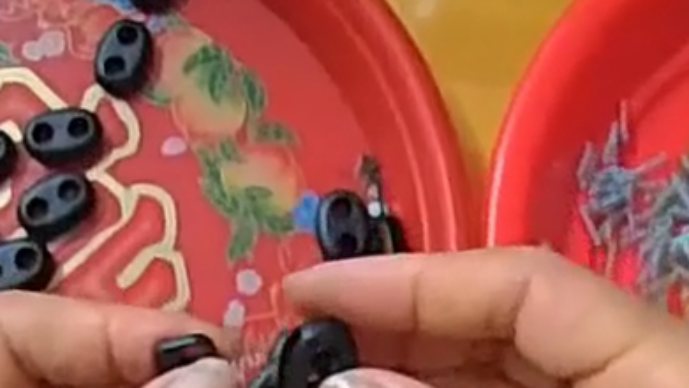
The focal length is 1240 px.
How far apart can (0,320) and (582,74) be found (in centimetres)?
18.4

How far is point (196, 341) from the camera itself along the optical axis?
0.237 metres

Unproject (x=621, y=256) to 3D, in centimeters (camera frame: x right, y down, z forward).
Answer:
(7.7, 1.7, 35.6)

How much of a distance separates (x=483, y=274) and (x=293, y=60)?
14.5 cm

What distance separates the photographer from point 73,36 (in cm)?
36.1

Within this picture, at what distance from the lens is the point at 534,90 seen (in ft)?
1.134

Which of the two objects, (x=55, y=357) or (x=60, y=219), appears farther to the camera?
(x=60, y=219)

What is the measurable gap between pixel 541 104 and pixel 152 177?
11.0 cm

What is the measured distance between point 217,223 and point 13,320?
0.116 m

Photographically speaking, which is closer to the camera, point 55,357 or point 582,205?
point 55,357

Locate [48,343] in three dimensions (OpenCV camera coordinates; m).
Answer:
(-0.057, 0.029, 0.236)

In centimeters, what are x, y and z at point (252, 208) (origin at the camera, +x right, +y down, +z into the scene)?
(-2.6, 0.4, 35.0)

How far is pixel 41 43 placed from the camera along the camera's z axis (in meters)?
0.361

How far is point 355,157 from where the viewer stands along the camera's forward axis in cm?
35.9

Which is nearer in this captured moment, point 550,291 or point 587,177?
point 550,291

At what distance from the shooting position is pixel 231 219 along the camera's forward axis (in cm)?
34.9

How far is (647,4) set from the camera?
358mm

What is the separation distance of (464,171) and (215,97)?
0.250ft

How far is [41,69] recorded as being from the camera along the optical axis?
0.357m

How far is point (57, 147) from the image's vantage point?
1.137 ft
